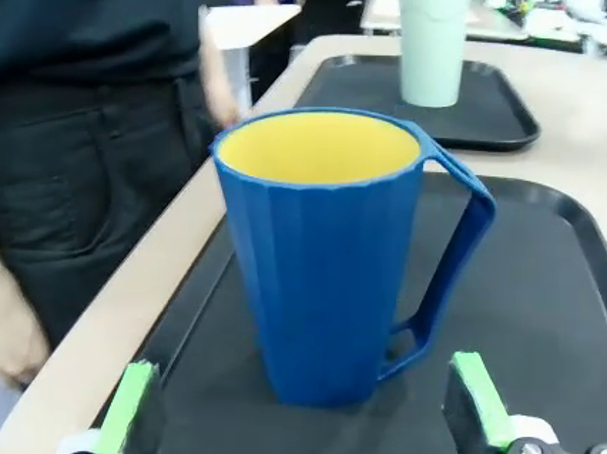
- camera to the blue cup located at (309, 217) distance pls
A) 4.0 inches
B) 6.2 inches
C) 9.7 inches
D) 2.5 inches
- B) 6.2 inches
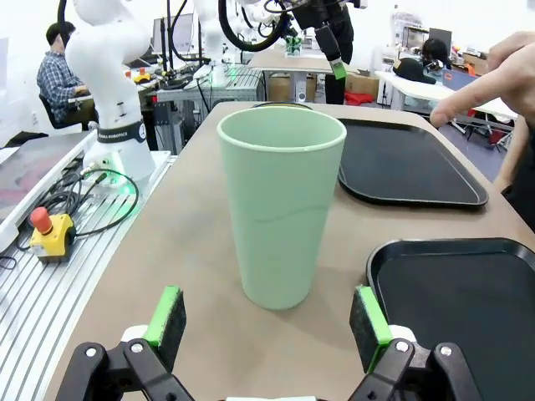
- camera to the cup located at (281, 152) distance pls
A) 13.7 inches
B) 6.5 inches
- B) 6.5 inches
